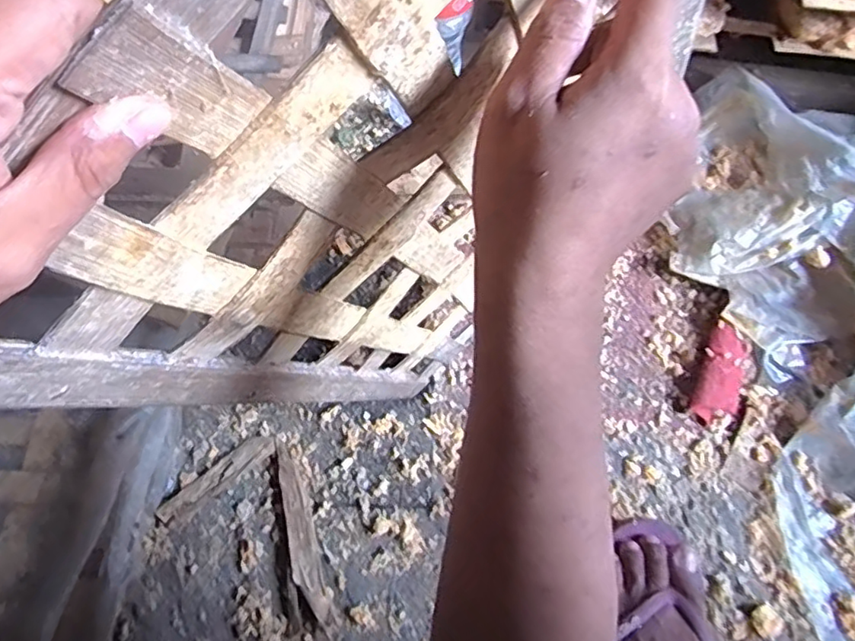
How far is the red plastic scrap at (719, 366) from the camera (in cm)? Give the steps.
Endpoints: (733, 326), (703, 425)
Real size: about 10.7 cm
Size in the image = sqrt((733 - 703)^2 + (425 - 326)^2) = 103 px
Focal length: about 600 px
Depth = focal length * real size / size in the image = 600 * 10.7 / 103 = 62.3 cm
